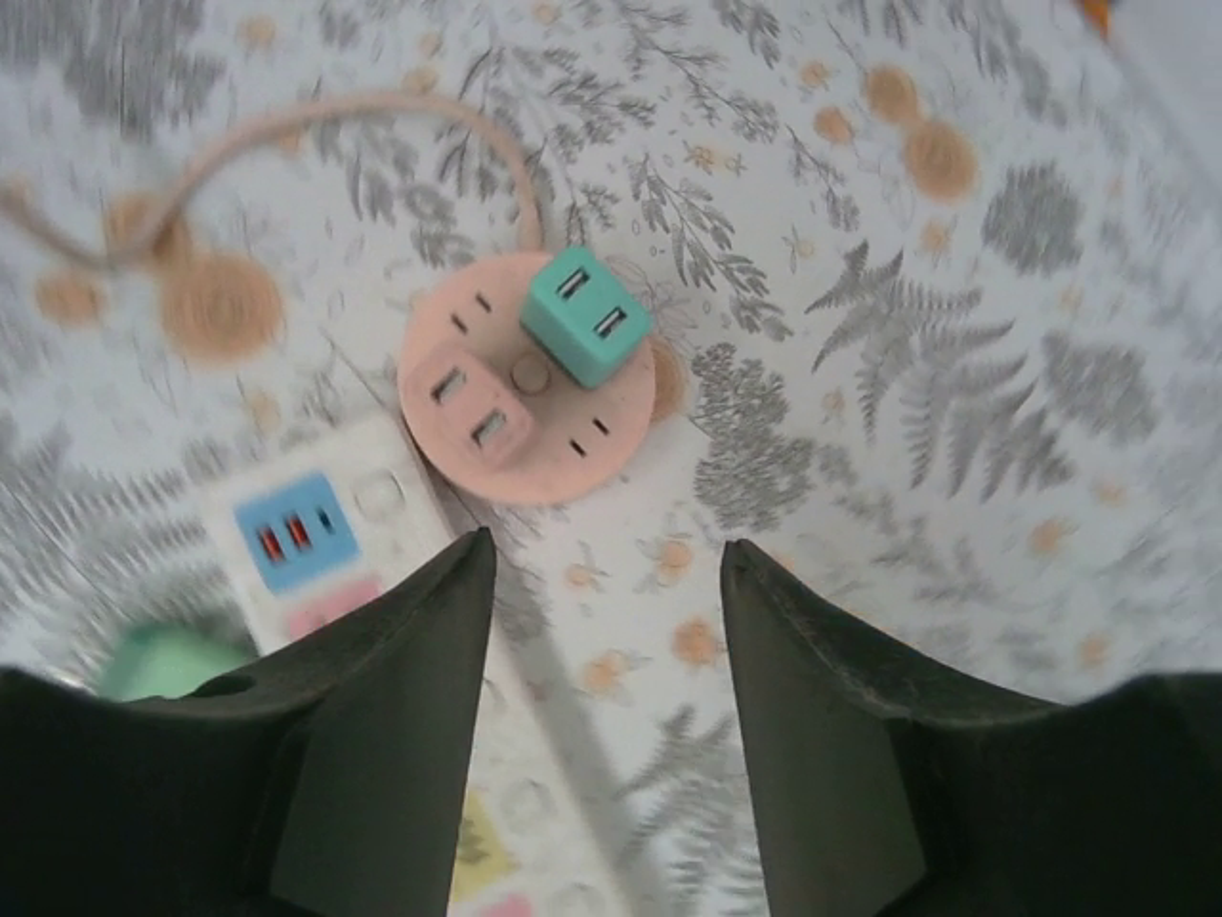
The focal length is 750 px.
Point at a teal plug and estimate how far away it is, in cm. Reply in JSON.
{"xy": [587, 316], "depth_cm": 25.2}
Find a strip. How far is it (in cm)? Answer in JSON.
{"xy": [365, 503], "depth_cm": 27.5}
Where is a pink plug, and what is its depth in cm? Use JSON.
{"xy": [470, 404], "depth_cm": 23.7}
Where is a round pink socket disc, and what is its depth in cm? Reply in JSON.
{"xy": [564, 449], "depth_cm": 29.2}
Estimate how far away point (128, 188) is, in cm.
30.1
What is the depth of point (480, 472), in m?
0.284
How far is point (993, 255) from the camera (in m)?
0.374
